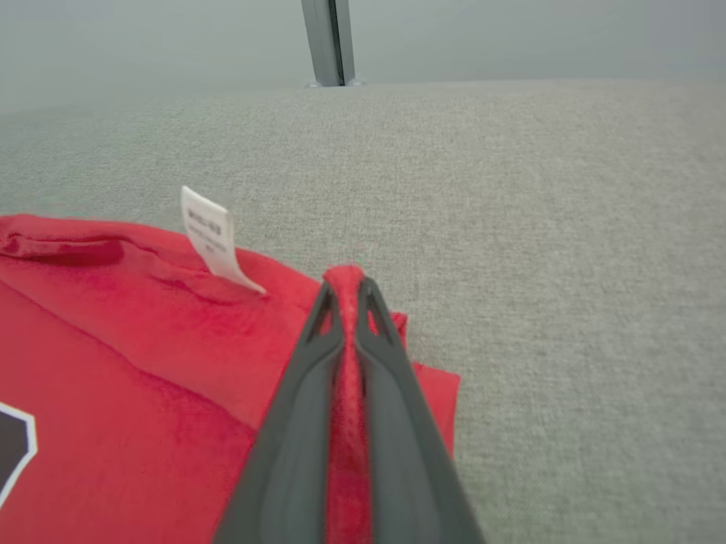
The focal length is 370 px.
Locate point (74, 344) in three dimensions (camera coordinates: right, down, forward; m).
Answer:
(-0.114, 0.029, 0.140)

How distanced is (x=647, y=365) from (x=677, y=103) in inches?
8.46

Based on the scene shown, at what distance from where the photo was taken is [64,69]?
1.954ft

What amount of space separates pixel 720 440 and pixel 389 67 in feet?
1.85

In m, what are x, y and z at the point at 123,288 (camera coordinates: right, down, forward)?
(-0.099, 0.007, 0.149)

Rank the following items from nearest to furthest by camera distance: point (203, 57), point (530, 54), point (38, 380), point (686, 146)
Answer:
point (38, 380) < point (686, 146) < point (530, 54) < point (203, 57)

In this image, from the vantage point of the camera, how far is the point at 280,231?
178mm

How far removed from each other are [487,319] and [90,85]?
786 millimetres

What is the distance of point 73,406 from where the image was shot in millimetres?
126

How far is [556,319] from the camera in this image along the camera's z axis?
14.0 cm

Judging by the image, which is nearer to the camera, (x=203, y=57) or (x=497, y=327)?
(x=497, y=327)

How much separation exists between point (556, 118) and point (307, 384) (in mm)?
244

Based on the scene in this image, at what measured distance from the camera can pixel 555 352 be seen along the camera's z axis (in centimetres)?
13.2

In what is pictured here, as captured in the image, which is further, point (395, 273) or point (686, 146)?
point (686, 146)

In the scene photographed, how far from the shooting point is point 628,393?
0.400 feet

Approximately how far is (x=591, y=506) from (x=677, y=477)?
2.8cm

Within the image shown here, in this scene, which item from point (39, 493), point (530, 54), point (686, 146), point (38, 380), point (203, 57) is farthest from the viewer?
point (203, 57)

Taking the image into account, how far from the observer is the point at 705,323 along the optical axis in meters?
0.14

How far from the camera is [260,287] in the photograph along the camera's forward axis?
136mm

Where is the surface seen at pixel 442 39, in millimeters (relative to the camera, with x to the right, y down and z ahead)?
(111, -324, 505)

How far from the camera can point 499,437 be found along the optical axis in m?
0.12

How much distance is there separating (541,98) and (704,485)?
24.0 cm

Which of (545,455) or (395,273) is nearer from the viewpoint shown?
(545,455)
